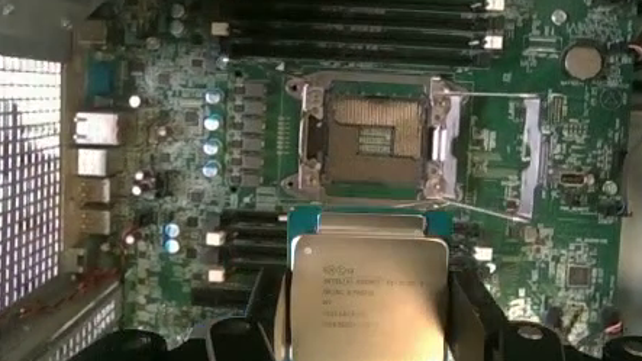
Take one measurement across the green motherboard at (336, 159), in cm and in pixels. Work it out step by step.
True span ≈ 28.5 cm
Opposite edges: (124, 156), (620, 165)
Apparent span = sqrt((620 - 124)^2 + (165 - 156)^2) = 496 px
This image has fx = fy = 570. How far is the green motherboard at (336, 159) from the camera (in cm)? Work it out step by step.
Depth = focal length * true span / apparent span = 570 * 28.5 / 496 = 32.8 cm
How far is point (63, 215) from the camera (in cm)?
30.2
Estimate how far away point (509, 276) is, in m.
0.329
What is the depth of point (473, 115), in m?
0.326
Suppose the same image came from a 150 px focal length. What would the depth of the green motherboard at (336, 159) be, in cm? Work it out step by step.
Depth = focal length * true span / apparent span = 150 * 28.5 / 496 = 8.6 cm
